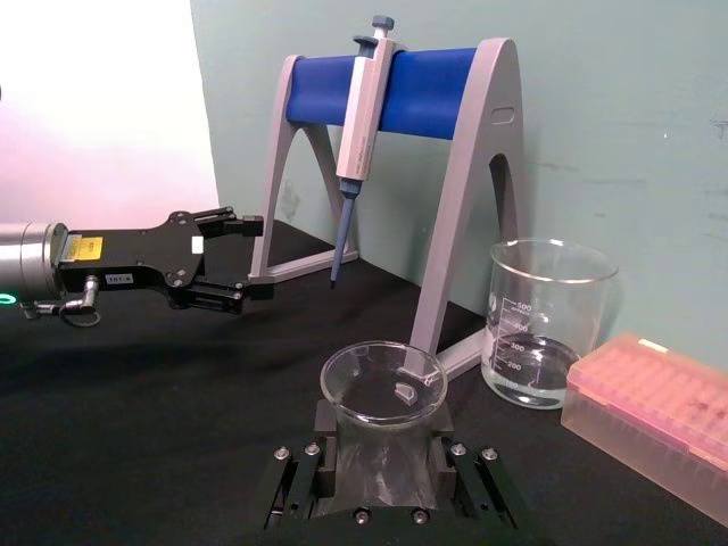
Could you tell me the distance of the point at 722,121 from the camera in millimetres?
297

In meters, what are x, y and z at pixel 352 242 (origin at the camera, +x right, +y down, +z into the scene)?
(-0.014, -0.045, 0.670)

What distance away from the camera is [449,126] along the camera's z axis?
1.140 ft

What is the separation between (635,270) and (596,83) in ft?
0.504

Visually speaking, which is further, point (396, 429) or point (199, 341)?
point (199, 341)

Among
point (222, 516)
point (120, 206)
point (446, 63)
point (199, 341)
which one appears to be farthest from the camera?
point (120, 206)

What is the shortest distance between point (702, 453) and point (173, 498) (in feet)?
1.077

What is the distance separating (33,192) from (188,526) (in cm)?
88.3

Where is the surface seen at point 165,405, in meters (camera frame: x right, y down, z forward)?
(-0.162, 0.110, 0.369)

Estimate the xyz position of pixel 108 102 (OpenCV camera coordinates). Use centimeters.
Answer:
(-51.3, -34.6, 90.2)

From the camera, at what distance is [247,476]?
30.3cm

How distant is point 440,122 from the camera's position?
1.163 ft

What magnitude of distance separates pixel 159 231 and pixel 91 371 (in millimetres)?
164

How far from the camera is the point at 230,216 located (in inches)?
15.31

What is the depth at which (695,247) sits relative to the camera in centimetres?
32.7

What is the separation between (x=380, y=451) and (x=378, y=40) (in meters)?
0.340

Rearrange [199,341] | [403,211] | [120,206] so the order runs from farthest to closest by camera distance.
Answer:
[120,206] > [403,211] > [199,341]

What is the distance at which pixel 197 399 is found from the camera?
375 millimetres

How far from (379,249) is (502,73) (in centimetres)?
34.6

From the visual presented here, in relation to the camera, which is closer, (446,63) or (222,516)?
(222,516)

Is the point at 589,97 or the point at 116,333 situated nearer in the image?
the point at 589,97

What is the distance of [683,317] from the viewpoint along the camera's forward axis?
13.63 inches

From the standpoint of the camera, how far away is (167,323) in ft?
1.609
